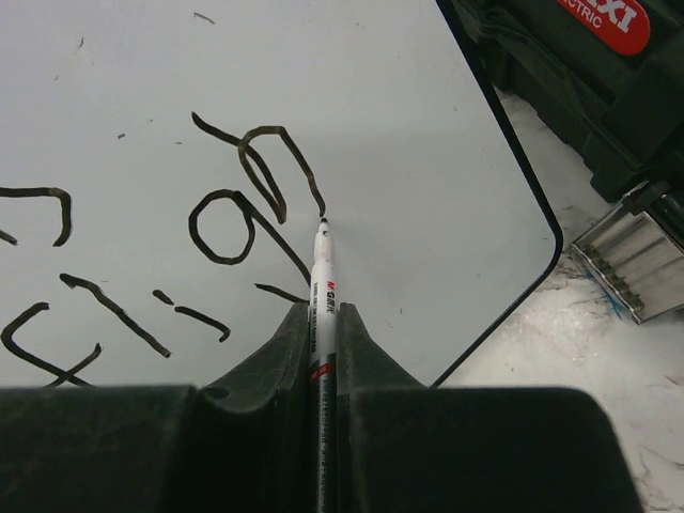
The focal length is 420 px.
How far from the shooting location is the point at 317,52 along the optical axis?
0.514 feet

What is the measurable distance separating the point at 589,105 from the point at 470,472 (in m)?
0.225

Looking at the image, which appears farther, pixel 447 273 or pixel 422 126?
pixel 447 273

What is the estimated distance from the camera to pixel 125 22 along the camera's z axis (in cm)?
12.9

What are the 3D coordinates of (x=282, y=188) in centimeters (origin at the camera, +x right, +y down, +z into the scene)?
(-2.6, -2.9, 17.5)

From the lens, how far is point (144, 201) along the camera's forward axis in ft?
0.507

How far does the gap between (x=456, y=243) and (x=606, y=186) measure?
0.117 m

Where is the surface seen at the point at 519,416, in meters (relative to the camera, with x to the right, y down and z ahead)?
(0.015, 0.014, 0.036)

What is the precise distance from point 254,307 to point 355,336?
0.315 ft

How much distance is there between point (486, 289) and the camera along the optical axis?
26.5cm

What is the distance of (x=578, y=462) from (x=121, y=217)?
16.0 centimetres

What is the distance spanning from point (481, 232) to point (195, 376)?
17.1 centimetres

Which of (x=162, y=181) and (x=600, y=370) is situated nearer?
(x=162, y=181)

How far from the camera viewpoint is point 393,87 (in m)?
0.175

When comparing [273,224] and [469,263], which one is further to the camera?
[469,263]

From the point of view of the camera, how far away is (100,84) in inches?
5.25

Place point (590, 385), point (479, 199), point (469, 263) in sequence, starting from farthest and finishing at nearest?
1. point (590, 385)
2. point (469, 263)
3. point (479, 199)

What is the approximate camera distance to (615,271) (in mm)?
270

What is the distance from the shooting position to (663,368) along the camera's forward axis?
26.4 cm

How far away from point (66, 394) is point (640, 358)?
0.321 metres

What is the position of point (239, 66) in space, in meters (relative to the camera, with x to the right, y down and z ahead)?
(-0.037, -0.068, 0.148)

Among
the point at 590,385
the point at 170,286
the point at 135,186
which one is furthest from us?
the point at 590,385

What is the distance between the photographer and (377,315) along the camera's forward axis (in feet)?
0.770
